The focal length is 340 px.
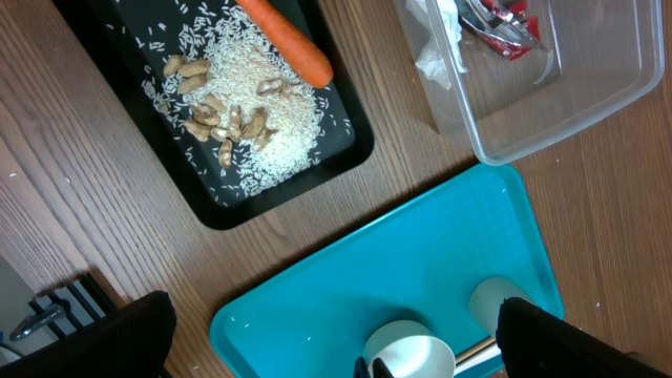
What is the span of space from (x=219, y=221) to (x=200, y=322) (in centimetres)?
14.1

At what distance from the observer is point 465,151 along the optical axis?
1.295 ft

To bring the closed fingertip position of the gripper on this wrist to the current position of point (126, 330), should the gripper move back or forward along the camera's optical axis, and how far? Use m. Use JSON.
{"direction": "back", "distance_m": 0.021}

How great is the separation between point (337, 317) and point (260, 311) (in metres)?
0.095

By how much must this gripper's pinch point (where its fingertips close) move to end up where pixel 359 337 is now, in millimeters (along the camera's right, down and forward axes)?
(30, 158, 345)

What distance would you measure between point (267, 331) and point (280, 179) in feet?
0.629

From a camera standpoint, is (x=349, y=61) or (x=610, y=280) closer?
(x=349, y=61)

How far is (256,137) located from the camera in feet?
1.106

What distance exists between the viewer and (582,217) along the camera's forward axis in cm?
45.7

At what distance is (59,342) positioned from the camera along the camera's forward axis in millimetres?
64

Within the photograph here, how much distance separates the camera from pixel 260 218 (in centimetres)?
37.4

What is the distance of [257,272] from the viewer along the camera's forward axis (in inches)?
15.45

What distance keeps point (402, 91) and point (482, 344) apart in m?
0.368

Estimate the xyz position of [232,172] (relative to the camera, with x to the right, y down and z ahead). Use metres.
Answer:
(-0.108, -0.018, 0.351)

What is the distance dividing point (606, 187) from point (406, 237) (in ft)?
0.932

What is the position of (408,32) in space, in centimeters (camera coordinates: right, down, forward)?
(7.2, -15.9, 34.1)

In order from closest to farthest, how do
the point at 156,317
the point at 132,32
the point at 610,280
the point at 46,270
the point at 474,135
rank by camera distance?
the point at 156,317
the point at 474,135
the point at 132,32
the point at 46,270
the point at 610,280

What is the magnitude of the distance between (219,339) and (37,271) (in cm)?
20.1

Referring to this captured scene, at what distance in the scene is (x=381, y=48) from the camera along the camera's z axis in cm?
34.4

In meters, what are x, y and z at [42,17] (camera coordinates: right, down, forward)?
(-0.250, -0.147, 0.287)

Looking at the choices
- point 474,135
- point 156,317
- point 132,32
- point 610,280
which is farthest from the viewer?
point 610,280

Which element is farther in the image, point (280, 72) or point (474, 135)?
point (280, 72)

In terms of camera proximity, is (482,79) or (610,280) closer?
(482,79)

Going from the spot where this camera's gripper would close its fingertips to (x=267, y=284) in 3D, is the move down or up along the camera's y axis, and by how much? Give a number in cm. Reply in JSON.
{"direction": "down", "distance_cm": 7.3}

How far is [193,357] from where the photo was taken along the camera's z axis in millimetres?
409

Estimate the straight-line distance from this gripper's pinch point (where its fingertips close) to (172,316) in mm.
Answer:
45

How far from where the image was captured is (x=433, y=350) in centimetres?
45.2
